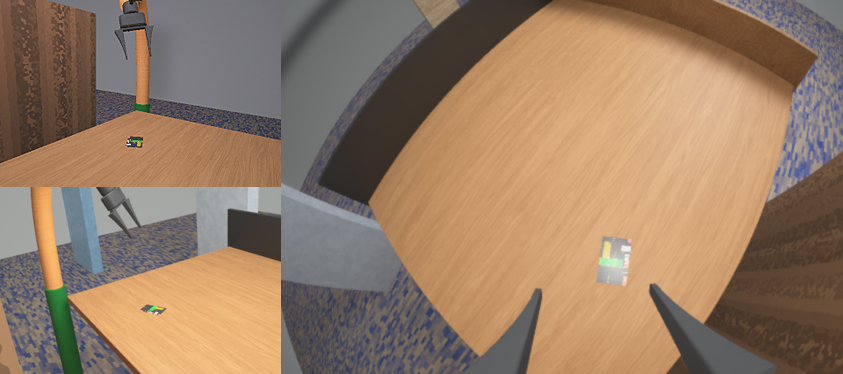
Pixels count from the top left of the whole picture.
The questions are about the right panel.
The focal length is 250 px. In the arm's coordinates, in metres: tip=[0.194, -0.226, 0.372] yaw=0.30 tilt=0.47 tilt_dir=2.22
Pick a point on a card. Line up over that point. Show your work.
Card: at (614, 261)
Where the gripper would land: (611, 280)
Error right in the picture ≈ 0.007 m
Error up in the picture ≈ 0.034 m
Picture right, in the arm's axes = (cos(yaw), sin(yaw)) = (cos(0.30), sin(0.30)) = (0.955, 0.296)
Picture up, in the arm's axes = (-sin(yaw), cos(yaw)) = (-0.296, 0.955)
Move = error right × picture right + error up × picture up = 0.007 × (0.955, 0.296) + 0.034 × (-0.296, 0.955) = (-0.003, 0.035) m
Target = tip + move = (0.194, -0.226) + (-0.003, 0.035) = (0.191, -0.191) m
Distance to move = √((-0.003)² + 0.035²) = 0.035 m
Lined up to begin with (within 0.02 m)? 0.035 ≥ 0.02, so no
